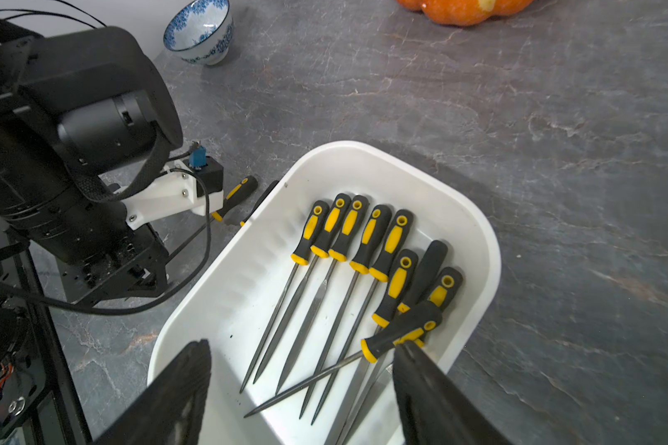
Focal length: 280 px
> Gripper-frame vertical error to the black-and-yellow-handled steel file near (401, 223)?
down by 1.6 in
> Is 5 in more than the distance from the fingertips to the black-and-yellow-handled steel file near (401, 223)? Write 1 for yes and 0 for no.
0
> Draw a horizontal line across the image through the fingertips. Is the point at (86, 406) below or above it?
below
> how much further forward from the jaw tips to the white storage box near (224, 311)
4.6 in
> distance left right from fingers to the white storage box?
left by 2.8 in
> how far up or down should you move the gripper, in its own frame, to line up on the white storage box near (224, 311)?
down by 4.3 in
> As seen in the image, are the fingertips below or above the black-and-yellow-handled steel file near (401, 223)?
below
